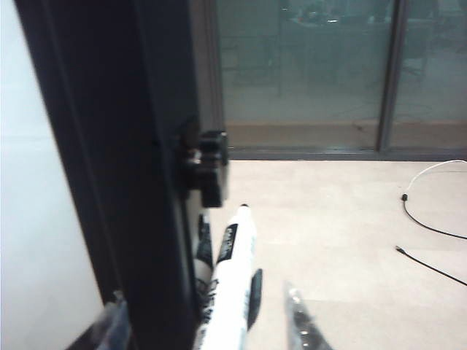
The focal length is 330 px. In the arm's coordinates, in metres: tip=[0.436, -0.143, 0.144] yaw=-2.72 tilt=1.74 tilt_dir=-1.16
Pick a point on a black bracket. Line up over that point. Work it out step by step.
Black bracket: at (209, 164)
Where the gripper would land: (208, 323)
Error right in the picture ~ 0.003 m
Error up in the picture ~ 0.007 m
Picture right, in the arm's axes = (cos(yaw), sin(yaw)) = (cos(-2.72), sin(-2.72)) = (-0.912, -0.409)
Picture up, in the arm's axes = (-sin(yaw), cos(yaw)) = (0.409, -0.912)
Move = error right * picture right + error up * picture up = 0.003 * (-0.912, -0.409) + 0.007 * (0.409, -0.912) = (0.000, -0.008) m
Target = tip + move = (0.436, -0.143) + (0.000, -0.008) = (0.436, -0.151) m
Length of the move = sqrt(0.000**2 + (-0.008)**2) = 0.008 m
Lined up before moving (within 0.02 m)? 0.008 < 0.02, so yes
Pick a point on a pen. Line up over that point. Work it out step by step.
Pen: at (228, 291)
Where the gripper would land: (208, 323)
Error right in the picture ~ 0.006 m
Error up in the picture ~ 0.014 m
Picture right, in the arm's axes = (cos(yaw), sin(yaw)) = (cos(-2.72), sin(-2.72)) = (-0.912, -0.409)
Picture up, in the arm's axes = (-sin(yaw), cos(yaw)) = (0.409, -0.912)
Move = error right * picture right + error up * picture up = 0.006 * (-0.912, -0.409) + 0.014 * (0.409, -0.912) = (0.000, -0.015) m
Target = tip + move = (0.436, -0.143) + (0.000, -0.015) = (0.436, -0.158) m
Length of the move = sqrt(0.000**2 + (-0.015)**2) = 0.015 m
Lined up before moving (within 0.02 m)? 0.015 < 0.02, so yes
